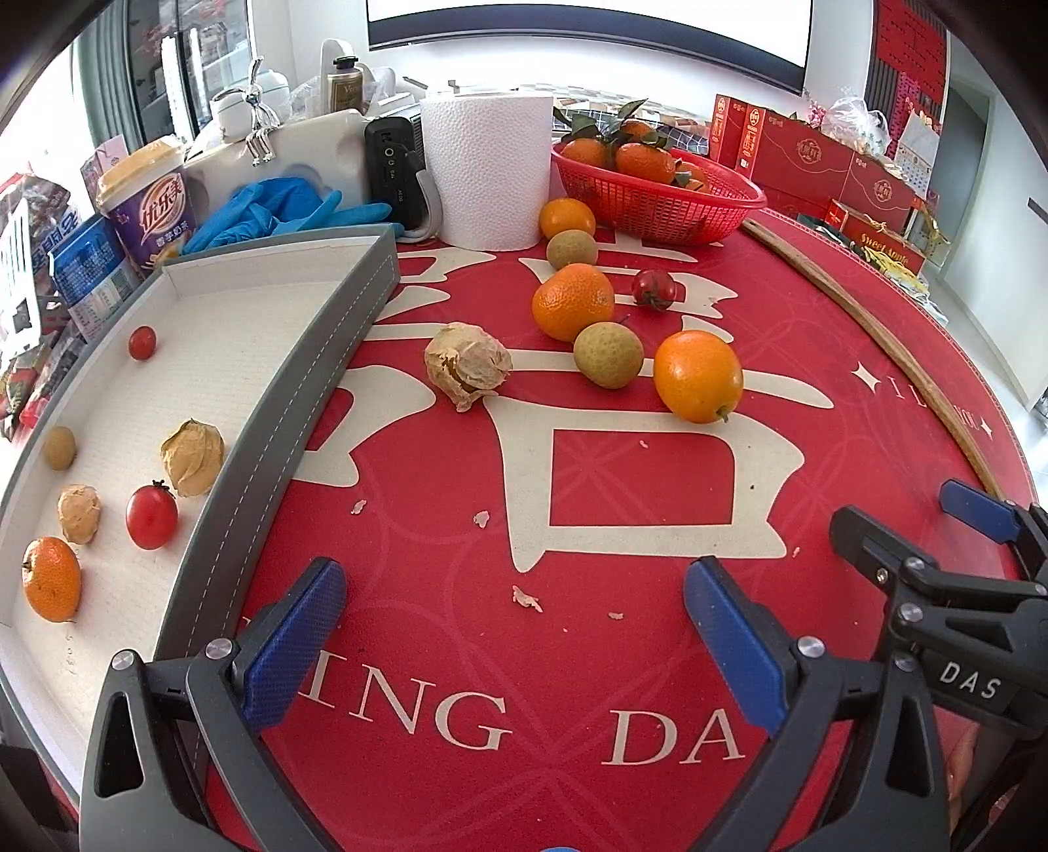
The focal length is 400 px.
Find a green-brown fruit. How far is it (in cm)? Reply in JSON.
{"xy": [608, 354], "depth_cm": 14.2}
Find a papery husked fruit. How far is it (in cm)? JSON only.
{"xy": [467, 364], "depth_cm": 13.5}
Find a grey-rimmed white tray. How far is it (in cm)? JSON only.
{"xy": [308, 387], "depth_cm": 13.5}
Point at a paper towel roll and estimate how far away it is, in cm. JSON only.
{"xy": [488, 171], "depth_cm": 18.6}
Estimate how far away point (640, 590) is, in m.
0.110
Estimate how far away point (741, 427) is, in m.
0.146
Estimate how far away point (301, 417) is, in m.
0.132
